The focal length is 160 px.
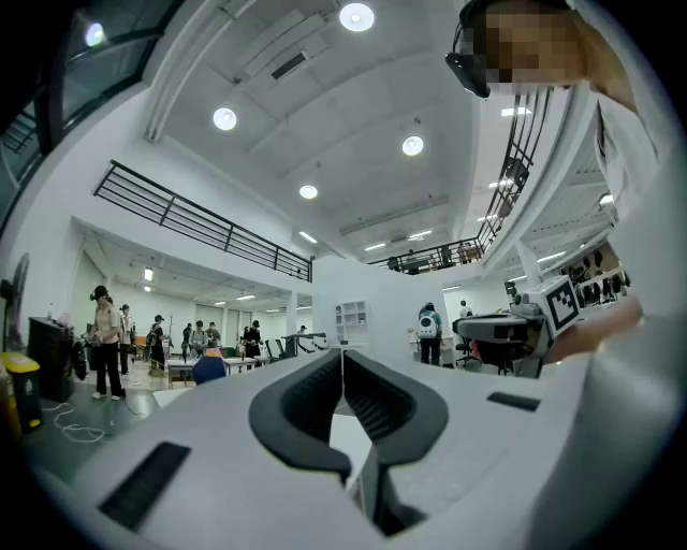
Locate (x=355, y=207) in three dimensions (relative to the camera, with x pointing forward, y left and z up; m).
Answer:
(5.819, -0.567, 2.406)

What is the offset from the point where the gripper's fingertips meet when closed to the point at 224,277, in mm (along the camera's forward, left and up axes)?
(3232, 2725, -80)

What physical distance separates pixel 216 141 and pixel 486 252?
26.475 ft

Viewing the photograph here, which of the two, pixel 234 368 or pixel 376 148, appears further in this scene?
pixel 376 148

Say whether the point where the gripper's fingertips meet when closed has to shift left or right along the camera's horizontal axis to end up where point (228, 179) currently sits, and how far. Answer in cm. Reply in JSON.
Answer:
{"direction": "left", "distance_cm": 291.0}

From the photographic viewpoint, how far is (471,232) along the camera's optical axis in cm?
589.8

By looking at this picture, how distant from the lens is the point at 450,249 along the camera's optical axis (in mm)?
5231

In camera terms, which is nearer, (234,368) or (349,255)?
(234,368)

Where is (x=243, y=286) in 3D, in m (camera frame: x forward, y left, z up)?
(4.062, 2.677, -0.392)

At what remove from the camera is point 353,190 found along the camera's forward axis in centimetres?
509.2

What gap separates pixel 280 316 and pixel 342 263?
10.325ft

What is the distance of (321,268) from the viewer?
5238 millimetres

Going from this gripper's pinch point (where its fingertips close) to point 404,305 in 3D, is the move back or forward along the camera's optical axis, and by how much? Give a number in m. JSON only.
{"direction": "forward", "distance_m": 3.783}

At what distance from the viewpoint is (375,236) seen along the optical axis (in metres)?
7.276

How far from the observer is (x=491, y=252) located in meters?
3.650

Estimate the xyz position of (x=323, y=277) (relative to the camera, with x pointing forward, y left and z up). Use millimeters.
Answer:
(5067, 536, -178)

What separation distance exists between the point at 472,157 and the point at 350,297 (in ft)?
16.338

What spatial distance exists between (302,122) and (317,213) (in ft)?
10.706

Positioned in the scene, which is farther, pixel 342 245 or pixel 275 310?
pixel 342 245

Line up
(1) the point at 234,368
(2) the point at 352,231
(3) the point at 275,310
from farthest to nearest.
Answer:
1. (2) the point at 352,231
2. (3) the point at 275,310
3. (1) the point at 234,368

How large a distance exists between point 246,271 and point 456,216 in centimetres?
738.0

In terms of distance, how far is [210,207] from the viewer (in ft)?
9.708

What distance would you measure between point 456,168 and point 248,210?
6.143 meters

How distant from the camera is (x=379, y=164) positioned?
13.790 ft

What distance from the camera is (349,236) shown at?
7.207 m

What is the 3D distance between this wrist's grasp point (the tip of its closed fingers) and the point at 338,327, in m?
4.448

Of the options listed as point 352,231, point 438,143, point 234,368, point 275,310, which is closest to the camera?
point 234,368
